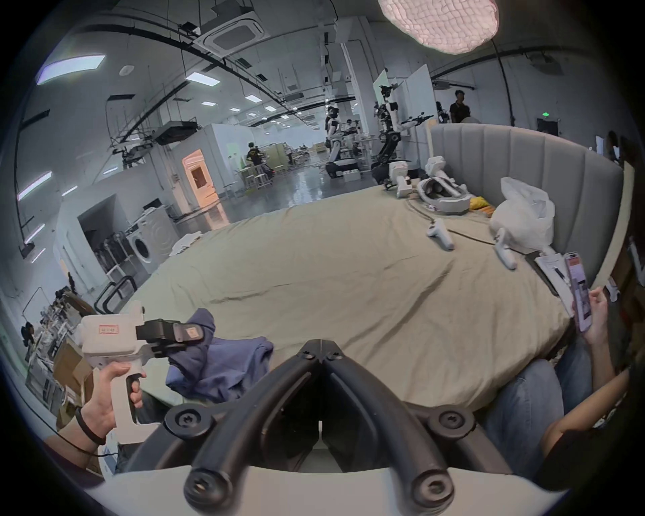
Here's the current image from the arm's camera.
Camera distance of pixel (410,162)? 245.1 centimetres
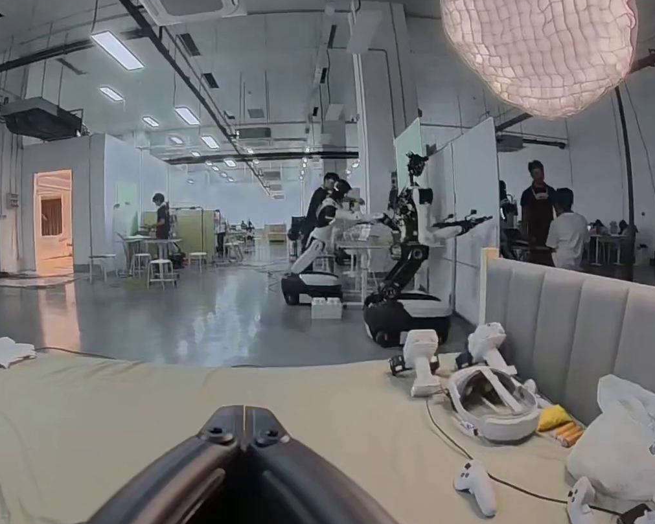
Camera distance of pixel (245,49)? 712.4 centimetres
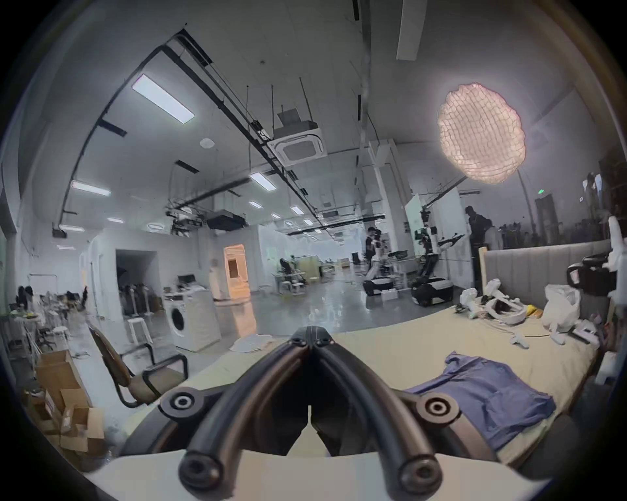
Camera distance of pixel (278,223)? 831.5 centimetres
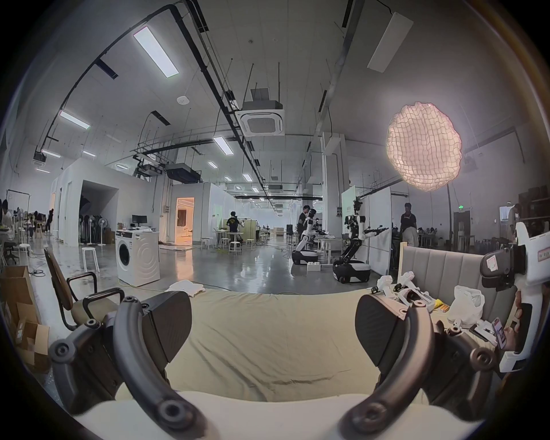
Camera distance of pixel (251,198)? 781.6 centimetres
